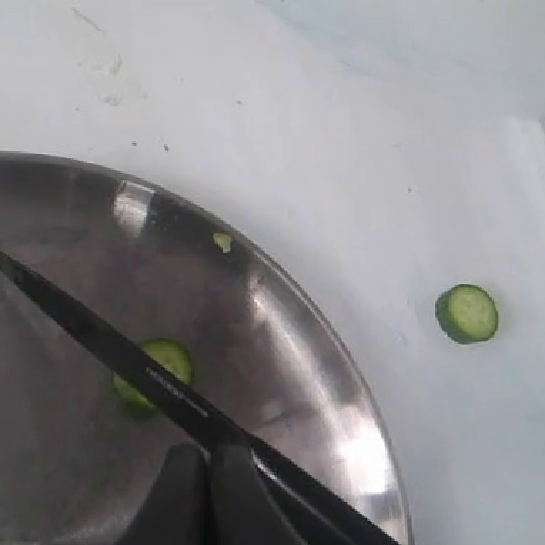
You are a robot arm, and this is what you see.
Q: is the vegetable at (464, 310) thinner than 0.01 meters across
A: no
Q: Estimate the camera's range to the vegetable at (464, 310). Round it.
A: about 31 centimeters
